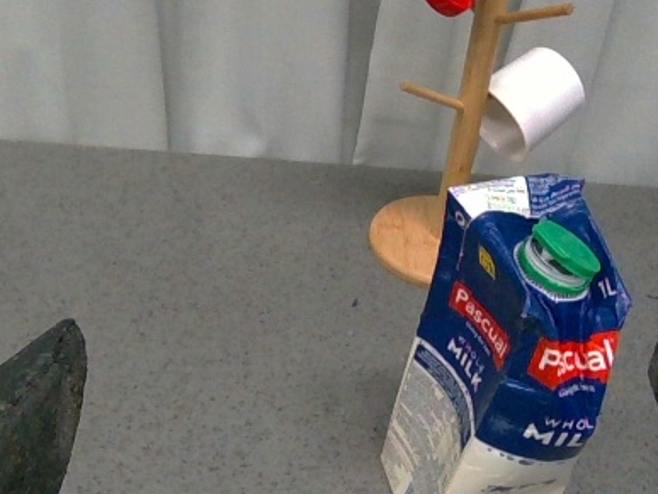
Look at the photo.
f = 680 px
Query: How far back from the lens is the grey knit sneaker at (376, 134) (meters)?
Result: no grey knit sneaker in view
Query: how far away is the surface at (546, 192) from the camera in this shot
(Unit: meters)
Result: 0.304m
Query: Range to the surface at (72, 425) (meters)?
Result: 0.095m
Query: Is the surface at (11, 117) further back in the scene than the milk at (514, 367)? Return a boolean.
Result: true
